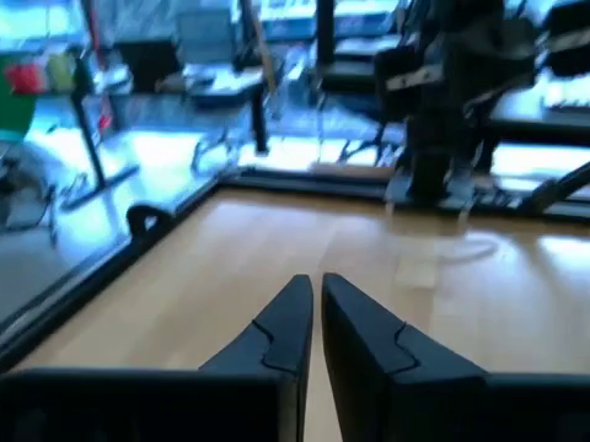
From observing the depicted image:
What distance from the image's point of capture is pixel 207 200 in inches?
27.81

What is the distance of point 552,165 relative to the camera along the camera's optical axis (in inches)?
28.95

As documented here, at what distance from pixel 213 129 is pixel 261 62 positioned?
3.398ft

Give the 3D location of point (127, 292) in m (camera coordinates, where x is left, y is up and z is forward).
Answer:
(0.209, -0.090, 0.486)

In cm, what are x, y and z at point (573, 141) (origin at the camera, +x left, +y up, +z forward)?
(-49.7, 14.2, 72.5)

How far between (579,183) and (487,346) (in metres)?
0.293

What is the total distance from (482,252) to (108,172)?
3.576 metres

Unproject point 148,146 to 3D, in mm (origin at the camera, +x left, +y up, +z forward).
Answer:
(1477, 746, 3944)

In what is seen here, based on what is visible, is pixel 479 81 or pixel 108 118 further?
pixel 108 118

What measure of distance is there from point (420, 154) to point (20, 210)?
9.795 feet

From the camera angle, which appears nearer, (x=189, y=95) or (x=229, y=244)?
(x=229, y=244)

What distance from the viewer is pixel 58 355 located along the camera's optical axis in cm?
39.8

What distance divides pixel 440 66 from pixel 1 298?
248.3cm

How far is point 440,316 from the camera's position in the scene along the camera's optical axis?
418 mm

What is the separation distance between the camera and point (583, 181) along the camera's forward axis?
0.523 m

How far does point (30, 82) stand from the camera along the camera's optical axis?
252.4cm

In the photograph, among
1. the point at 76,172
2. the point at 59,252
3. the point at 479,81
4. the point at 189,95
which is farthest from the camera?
the point at 76,172

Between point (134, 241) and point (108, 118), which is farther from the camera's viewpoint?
point (108, 118)

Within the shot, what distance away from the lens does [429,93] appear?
0.393 metres

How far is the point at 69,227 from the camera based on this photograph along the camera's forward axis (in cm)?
276.9

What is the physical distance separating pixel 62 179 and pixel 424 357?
3.945m

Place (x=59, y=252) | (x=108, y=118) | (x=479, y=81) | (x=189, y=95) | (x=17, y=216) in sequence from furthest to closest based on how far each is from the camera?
(x=108, y=118), (x=17, y=216), (x=59, y=252), (x=189, y=95), (x=479, y=81)

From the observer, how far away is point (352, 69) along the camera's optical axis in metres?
0.921
